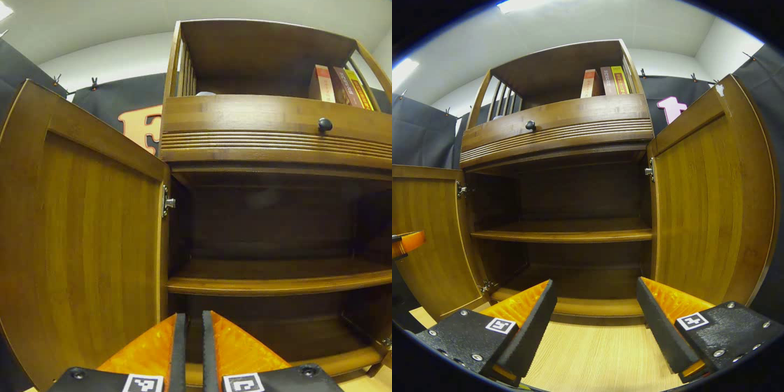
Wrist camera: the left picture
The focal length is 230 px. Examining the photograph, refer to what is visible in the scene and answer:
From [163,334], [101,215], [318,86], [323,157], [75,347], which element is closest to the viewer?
[163,334]

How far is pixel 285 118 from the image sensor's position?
354 millimetres

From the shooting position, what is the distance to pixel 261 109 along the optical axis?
14.41 inches

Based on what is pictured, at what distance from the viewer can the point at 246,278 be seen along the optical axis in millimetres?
405

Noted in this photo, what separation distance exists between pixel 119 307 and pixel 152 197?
17.5 centimetres

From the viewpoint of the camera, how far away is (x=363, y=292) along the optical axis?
493 mm

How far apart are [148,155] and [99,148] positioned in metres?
0.106

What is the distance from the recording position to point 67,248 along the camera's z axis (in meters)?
0.152

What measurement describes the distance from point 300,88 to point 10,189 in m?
0.978

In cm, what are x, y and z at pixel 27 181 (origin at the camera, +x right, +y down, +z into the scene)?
(-10.9, -1.3, 11.6)

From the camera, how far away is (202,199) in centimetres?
65.0

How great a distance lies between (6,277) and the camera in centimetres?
8.8

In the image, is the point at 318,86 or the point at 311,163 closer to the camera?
the point at 311,163

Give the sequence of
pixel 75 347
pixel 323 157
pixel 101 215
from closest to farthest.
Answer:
1. pixel 75 347
2. pixel 101 215
3. pixel 323 157

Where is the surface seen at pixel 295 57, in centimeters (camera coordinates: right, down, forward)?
(35.7, -57.1, 59.8)

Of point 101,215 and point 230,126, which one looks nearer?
point 101,215

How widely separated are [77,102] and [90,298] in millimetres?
1261

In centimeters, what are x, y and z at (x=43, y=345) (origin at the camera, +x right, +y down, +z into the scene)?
(-11.0, 11.9, 9.7)

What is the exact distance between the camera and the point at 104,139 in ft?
0.649

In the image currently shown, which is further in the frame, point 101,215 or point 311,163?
point 311,163

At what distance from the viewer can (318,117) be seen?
345 mm

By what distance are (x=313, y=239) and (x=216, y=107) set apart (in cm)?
50.8

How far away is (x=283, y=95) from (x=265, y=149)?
60.0 centimetres
